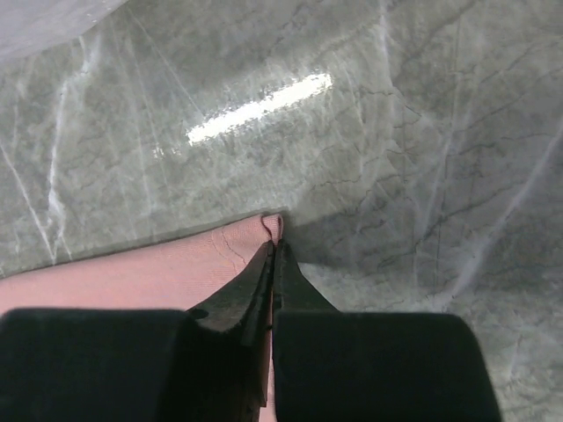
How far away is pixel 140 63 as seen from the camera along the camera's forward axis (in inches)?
5.59

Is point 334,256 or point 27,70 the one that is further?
point 27,70

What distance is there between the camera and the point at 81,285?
0.757 ft

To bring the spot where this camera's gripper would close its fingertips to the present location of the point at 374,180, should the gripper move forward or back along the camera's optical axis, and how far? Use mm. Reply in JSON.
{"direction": "back", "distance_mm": 26}

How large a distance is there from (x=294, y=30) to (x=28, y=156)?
0.581 ft

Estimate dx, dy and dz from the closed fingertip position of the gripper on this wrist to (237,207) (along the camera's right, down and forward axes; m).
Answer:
(-0.017, -0.019, 0.003)

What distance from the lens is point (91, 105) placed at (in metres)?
0.162

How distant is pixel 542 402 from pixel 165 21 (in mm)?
205

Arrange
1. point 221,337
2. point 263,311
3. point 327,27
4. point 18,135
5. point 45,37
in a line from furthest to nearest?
point 18,135
point 45,37
point 327,27
point 263,311
point 221,337

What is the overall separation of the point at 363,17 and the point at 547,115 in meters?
0.060

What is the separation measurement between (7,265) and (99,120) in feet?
0.603

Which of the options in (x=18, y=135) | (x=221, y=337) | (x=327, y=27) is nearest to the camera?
(x=221, y=337)

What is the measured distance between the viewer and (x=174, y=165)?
0.515 feet

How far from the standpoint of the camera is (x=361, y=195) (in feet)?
0.418

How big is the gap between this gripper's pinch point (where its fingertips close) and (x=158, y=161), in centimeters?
6.9

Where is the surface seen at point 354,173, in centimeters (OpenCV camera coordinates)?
(2.4, -1.3, 12.5)

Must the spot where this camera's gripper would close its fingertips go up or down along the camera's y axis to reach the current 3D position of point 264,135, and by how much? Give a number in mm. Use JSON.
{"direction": "up", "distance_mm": 47}

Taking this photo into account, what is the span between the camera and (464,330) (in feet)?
0.110

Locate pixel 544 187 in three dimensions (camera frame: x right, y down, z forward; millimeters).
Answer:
(77, -7, 103)

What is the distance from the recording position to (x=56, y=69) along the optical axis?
0.162m

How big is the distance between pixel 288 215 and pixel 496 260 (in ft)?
0.253

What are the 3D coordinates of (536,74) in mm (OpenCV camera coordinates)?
(67, -37, 93)

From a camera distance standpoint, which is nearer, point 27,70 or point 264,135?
point 264,135

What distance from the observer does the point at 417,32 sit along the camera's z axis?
100mm

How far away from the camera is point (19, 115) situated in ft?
0.609

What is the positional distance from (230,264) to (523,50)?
0.447ft

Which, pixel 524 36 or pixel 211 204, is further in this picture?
pixel 211 204
